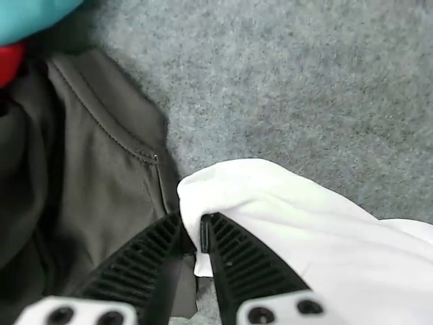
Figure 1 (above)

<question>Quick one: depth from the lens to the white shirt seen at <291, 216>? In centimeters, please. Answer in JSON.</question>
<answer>{"answer_cm": 14.6}</answer>
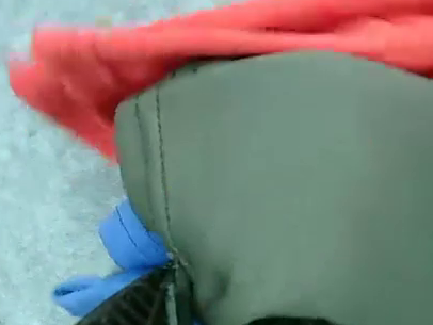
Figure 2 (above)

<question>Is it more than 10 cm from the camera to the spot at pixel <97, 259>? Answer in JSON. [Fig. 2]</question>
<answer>{"answer": true}</answer>
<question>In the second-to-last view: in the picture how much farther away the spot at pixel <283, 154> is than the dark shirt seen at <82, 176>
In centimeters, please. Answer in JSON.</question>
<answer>{"answer_cm": 2.2}</answer>
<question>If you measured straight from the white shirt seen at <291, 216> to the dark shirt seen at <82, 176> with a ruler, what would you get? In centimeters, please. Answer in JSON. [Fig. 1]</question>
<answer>{"answer_cm": 10.0}</answer>
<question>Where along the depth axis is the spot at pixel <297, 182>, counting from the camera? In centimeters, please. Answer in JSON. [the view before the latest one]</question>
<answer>{"answer_cm": 14.5}</answer>
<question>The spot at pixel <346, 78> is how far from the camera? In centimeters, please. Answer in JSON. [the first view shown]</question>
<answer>{"answer_cm": 15.6}</answer>
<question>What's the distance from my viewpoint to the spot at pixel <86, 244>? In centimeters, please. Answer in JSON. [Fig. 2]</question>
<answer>{"answer_cm": 22.8}</answer>
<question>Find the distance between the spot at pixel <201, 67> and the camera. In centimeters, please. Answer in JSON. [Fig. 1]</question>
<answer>{"answer_cm": 15.5}</answer>
